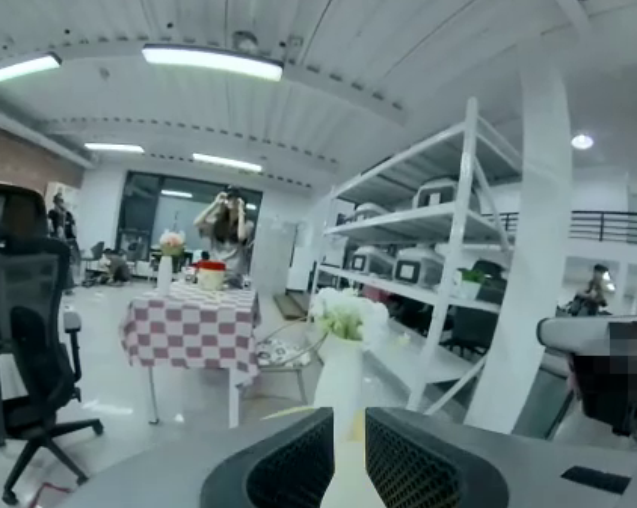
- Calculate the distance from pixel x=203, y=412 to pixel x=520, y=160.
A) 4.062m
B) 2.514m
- B)
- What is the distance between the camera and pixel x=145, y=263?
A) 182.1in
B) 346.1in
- A)
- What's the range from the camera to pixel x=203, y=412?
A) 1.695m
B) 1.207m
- B)
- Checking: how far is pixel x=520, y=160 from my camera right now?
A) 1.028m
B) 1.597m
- A)
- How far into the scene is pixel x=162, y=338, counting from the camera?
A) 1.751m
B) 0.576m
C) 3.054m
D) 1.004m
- D)
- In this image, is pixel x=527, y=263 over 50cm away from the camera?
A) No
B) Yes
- B)
